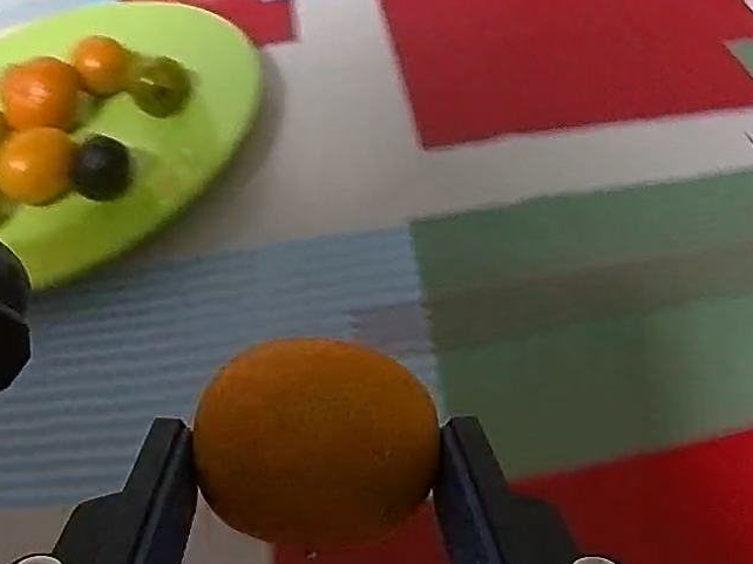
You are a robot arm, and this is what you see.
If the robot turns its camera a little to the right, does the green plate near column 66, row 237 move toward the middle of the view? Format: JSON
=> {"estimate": "no"}
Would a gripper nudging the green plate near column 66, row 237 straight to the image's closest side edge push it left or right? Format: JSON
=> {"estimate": "left"}
